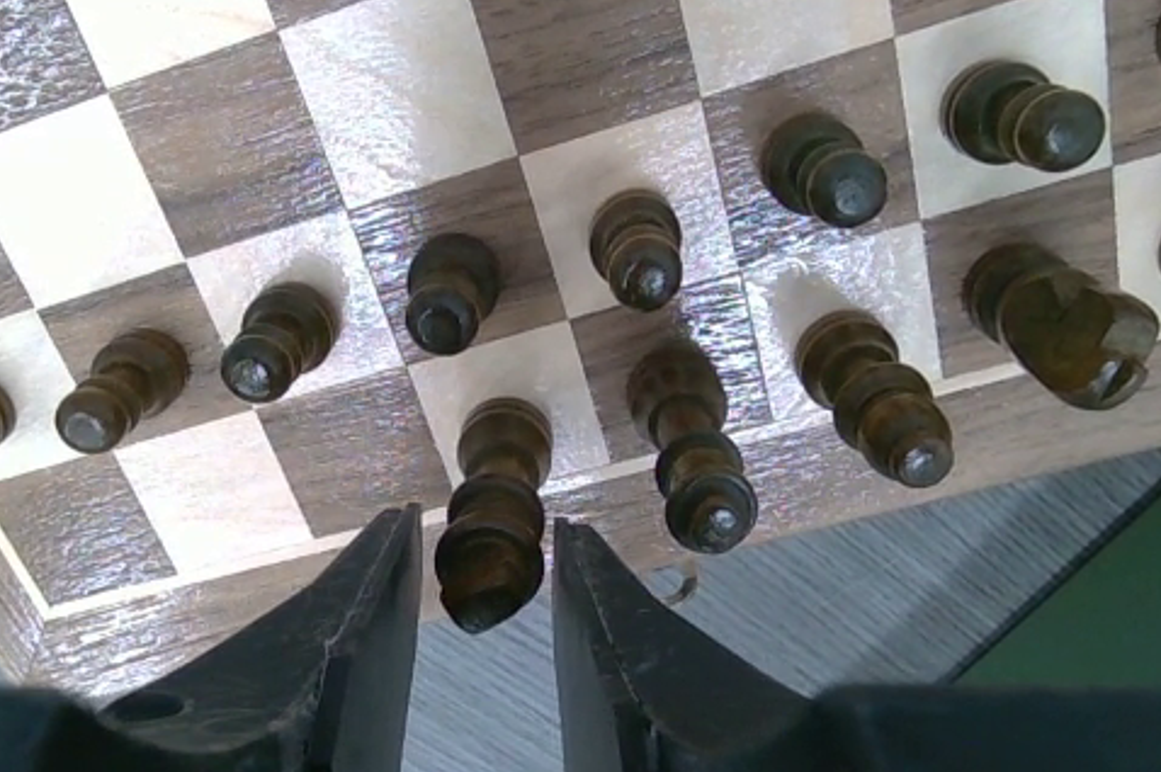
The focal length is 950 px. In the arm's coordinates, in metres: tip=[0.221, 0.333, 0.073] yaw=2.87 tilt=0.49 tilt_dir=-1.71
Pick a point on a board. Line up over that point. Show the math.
Board: at (207, 139)
Spot straight below the gripper: (481, 543)
Gap right in the image ≈ -0.047 m
Gap up in the image ≈ 0.057 m
Image right, in the arm's axes = (cos(yaw), sin(yaw)) = (cos(2.87), sin(2.87)) = (-0.963, 0.268)
Image up, in the arm's axes = (-sin(yaw), cos(yaw)) = (-0.268, -0.963)
Move = gap right × image right + gap up × image up = -0.047 × (-0.963, 0.268) + 0.057 × (-0.268, -0.963) = (0.030, -0.067) m
Target = tip + move = (0.221, 0.333) + (0.030, -0.067) = (0.251, 0.266) m
Length of the move = √(0.030² + (-0.067)²) = 0.073 m
Lined up before moving (within 0.02 m)? 0.073 ≥ 0.02, so no
